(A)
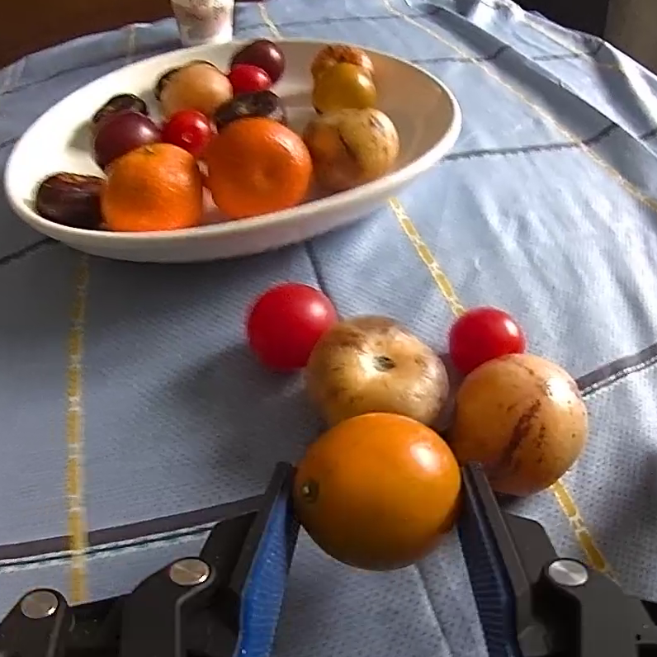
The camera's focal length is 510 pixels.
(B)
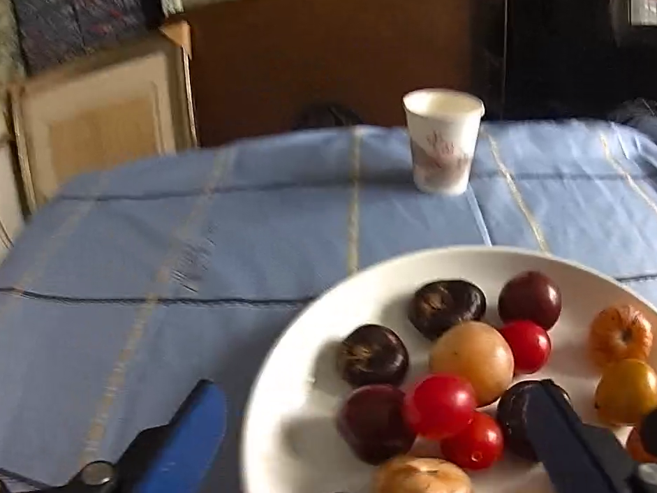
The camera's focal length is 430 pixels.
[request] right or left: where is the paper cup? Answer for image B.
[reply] Right.
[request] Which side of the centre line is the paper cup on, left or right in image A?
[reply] Left.
